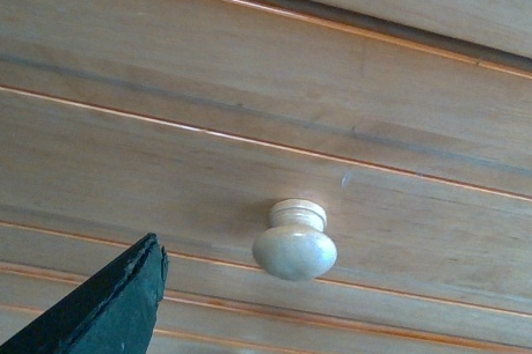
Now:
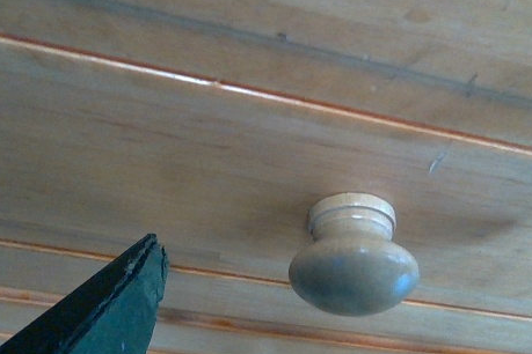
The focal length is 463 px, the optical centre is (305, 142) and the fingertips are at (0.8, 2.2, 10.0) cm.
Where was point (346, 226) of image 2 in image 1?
[290, 219]
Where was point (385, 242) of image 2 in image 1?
[314, 230]
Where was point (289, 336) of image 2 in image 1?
[267, 315]
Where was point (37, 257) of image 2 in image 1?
[83, 245]
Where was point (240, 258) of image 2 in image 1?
[225, 247]
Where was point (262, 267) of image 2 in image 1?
[240, 254]
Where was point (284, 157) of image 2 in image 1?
[249, 175]
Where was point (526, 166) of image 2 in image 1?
[403, 181]
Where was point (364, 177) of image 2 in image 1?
[301, 188]
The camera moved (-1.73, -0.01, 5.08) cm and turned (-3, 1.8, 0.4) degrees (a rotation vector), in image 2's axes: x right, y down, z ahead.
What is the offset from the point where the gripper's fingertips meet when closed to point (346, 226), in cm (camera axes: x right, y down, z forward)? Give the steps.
In image 1: (290, 219)
Lens distortion: small
Corrected for the turn = (290, 219) rotated by (3, -1.8, -0.4) degrees = (276, 195)
Shift in x = 276 − 346 = -70 px
Pixels from centre = 276 − 305 = -29 px
Depth = (focal length × move right − pixels from centre × move ahead) / shift = (463 × (-1.73) − (-29) × 5.08) / (-70) = (-800.99 − (-147.32)) / (-70) = -653.67 / (-70) = 9.3 cm
Right of the camera = (x − centre x) × depth / focal length = (346 − 305) × 9.3 / 463 = 0.8 cm
Down from the camera = (y − centre y) × depth / focal length = (226 − 142) × 9.3 / 463 = 1.7 cm
Offset = (right, down, depth) − fingertips = (0.8, 1.7, 9.3) − (0.8, 2.2, 10.0) = (0.0, -0.5, -0.7) cm
Would the fingertips close on that exact spot? yes
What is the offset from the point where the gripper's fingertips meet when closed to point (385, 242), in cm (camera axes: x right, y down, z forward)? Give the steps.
In image 1: (314, 230)
Lens distortion: small
Corrected for the turn = (314, 230) rotated by (3, -1.8, -0.4) degrees = (300, 205)
Shift in x = 300 − 385 = -85 px
Pixels from centre = 300 − 305 = -5 px
Depth = (focal length × move right − pixels from centre × move ahead) / shift = (463 × (-1.73) − (-5) × 5.08) / (-85) = (-800.99 − (-25.4)) / (-85) = -775.59 / (-85) = 9.1 cm
Right of the camera = (x − centre x) × depth / focal length = (385 − 305) × 9.1 / 463 = 1.6 cm
Down from the camera = (y − centre y) × depth / focal length = (242 − 142) × 9.1 / 463 = 2.0 cm
Offset = (right, down, depth) − fingertips = (1.6, 2.0, 9.1) − (0.8, 2.2, 10.0) = (0.8, -0.2, -0.9) cm
Would the fingertips close on that exact spot? yes
